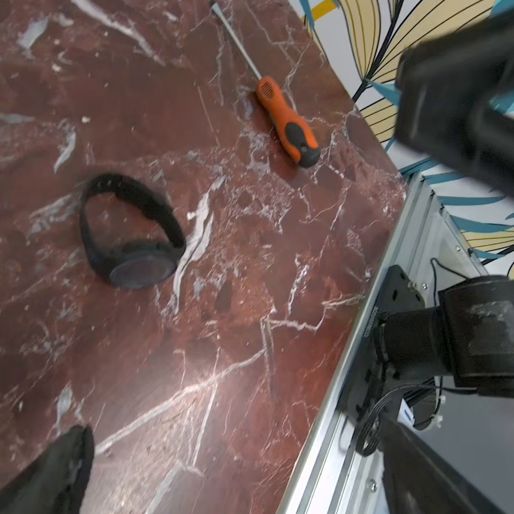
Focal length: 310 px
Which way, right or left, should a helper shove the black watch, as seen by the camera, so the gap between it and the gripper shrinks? Right
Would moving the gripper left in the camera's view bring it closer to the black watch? Yes
